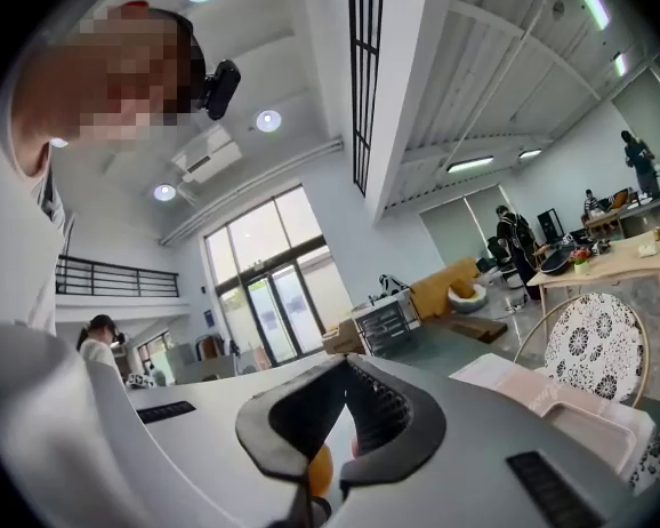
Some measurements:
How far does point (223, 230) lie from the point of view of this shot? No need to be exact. 481cm
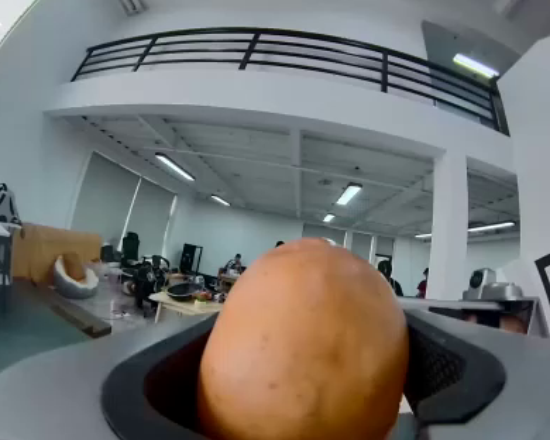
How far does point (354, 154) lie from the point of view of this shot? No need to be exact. 248cm
